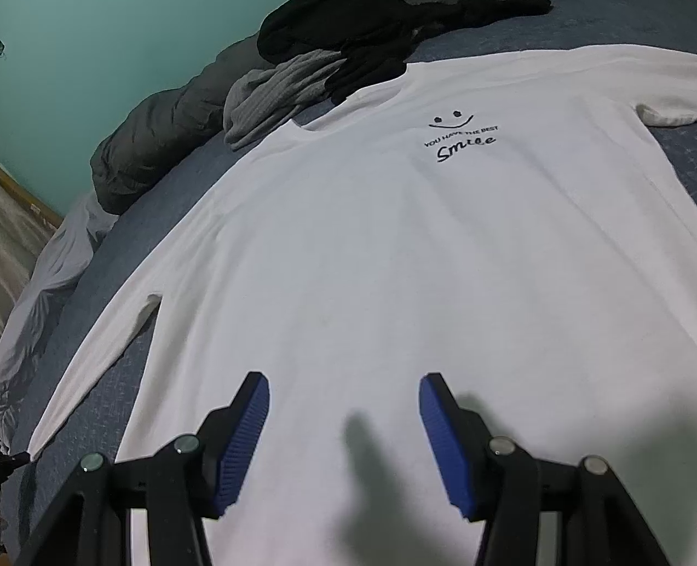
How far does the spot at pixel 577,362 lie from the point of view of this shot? 4.3 inches.
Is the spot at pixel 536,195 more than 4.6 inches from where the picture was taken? Yes.
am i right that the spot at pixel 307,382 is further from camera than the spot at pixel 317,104 No.
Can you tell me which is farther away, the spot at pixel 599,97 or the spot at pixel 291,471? The spot at pixel 599,97.
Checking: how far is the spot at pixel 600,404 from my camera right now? 3.7 inches.
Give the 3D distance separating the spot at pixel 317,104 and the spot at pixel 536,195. 18.4 inches.
